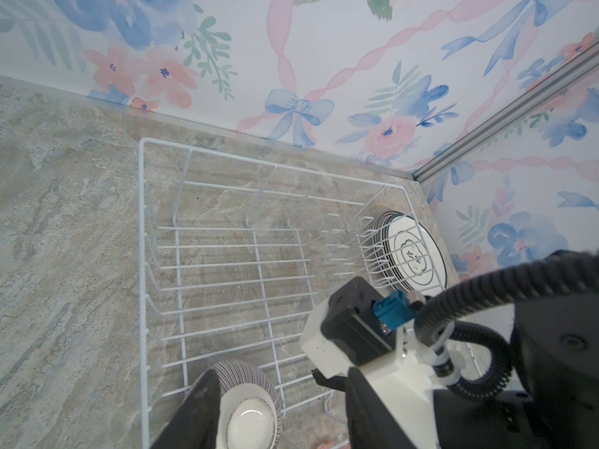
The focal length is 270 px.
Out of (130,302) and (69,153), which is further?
(69,153)

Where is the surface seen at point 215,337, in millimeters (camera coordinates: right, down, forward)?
(-109, 137, 332)

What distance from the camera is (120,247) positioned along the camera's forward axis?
0.312 meters

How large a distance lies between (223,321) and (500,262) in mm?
707

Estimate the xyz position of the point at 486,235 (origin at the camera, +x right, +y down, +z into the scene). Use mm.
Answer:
(490, 30, 731)

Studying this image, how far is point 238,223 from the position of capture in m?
0.420

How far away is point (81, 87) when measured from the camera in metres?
0.371

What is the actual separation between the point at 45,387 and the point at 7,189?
203mm

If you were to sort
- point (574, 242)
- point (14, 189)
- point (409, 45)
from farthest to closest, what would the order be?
1. point (574, 242)
2. point (409, 45)
3. point (14, 189)

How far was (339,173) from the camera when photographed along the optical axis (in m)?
0.626

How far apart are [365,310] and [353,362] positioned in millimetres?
28

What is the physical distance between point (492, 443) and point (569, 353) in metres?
0.077

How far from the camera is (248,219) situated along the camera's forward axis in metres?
0.433

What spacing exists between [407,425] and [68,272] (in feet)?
1.121

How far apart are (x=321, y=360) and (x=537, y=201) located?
0.748 metres

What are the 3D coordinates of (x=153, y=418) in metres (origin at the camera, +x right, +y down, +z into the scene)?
(-0.154, 0.191, 0.265)

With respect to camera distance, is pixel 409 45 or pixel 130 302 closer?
pixel 130 302

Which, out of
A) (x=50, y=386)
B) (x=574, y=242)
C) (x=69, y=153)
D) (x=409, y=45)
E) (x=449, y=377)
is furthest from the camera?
(x=574, y=242)

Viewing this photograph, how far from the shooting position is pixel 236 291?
372 mm

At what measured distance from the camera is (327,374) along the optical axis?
0.497ft

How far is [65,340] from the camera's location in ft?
0.822

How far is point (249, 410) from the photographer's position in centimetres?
24.3

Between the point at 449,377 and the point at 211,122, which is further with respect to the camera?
the point at 211,122
